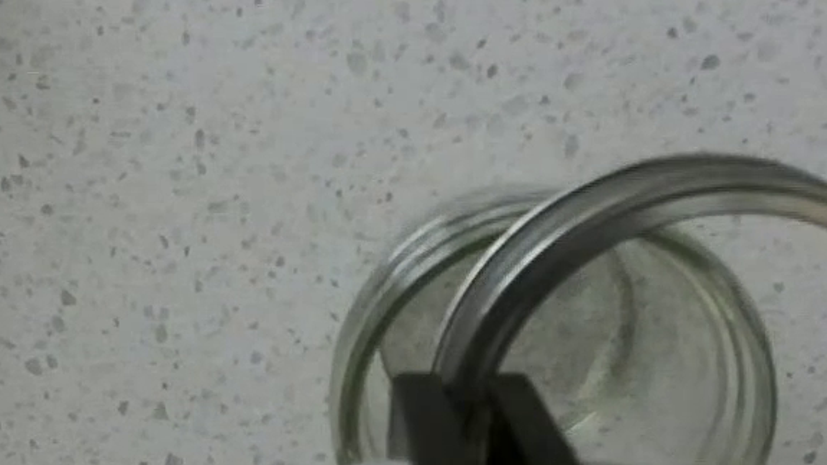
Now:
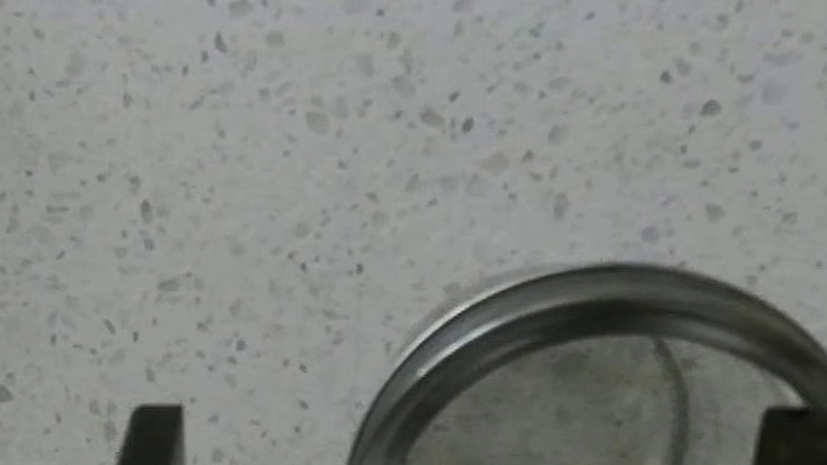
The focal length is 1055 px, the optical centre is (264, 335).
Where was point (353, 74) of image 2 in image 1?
[391, 20]
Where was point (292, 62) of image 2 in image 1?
[337, 8]
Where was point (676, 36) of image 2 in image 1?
out of view
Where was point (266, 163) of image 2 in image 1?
[310, 99]
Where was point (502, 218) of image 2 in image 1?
[519, 155]
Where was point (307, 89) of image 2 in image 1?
[349, 33]
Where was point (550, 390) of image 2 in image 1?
[552, 310]
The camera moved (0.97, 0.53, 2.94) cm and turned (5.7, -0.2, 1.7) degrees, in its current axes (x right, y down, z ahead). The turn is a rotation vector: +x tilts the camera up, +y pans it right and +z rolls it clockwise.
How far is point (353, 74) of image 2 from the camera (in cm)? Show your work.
In image 1: (391, 20)
Lens distortion: small
Corrected for the turn = (391, 20) rotated by (-5.7, 0.2, -1.7) degrees = (384, 128)
Parallax in y = 128 - 74 = 54 px
Pixels from centre = 128 - 335 = -207 px
Depth = (focal length × move down - pixels from centre × move ahead) / parallax = (1055 × 0.53 - (-207) × 2.94) / 54 = (559.15 - (-608.58)) / 54 = 1167.73 / 54 = 21.6 cm
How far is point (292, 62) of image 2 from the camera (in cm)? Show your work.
In image 1: (337, 8)
Lens distortion: small
Corrected for the turn = (337, 8) rotated by (-5.7, 0.2, -1.7) degrees = (331, 118)
Parallax in y = 118 - 62 = 56 px
Pixels from centre = 118 - 335 = -217 px
Depth = (focal length × move down - pixels from centre × move ahead) / parallax = (1055 × 0.53 - (-217) × 2.94) / 56 = (559.15 - (-637.98)) / 56 = 1197.13 / 56 = 21.4 cm
